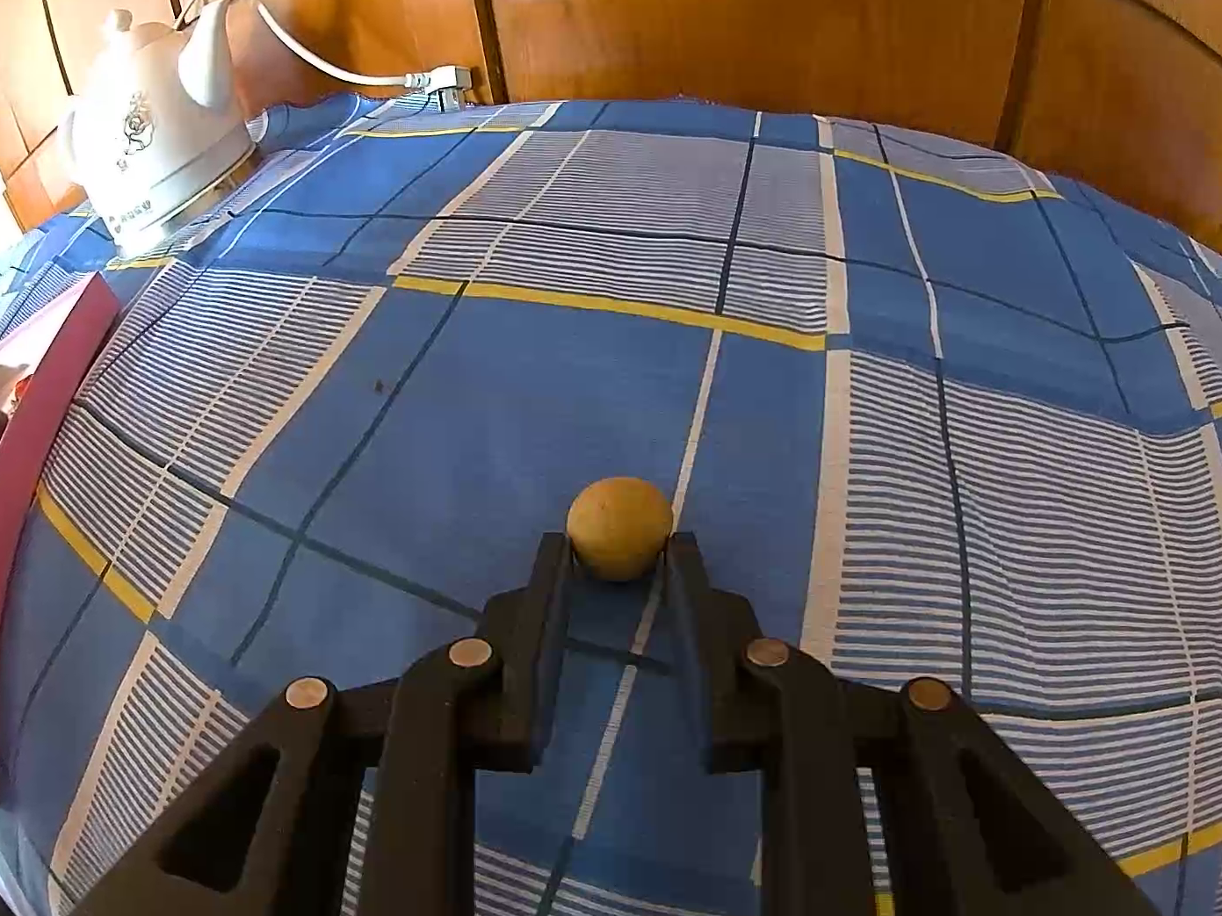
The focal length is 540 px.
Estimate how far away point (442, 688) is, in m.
0.068
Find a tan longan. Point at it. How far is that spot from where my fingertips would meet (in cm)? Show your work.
Where the fingertips would meet: at (621, 553), depth ~ 12.9 cm
Tan longan: at (620, 527), depth ~ 11.4 cm
Ahead = object depth - fingertip depth = 11.4 - 12.9 = -1.5 cm
Right of the fingertips ~ 0.0 cm
Down from the fingertips ~ -1.0 cm
Distance = sqrt(ahead**2 + right**2 + down**2) = sqrt((-1.5)**2 + 0.0**2 + (-1.0)**2) = 1.8 cm
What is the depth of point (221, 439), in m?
0.152
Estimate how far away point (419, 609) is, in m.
0.117
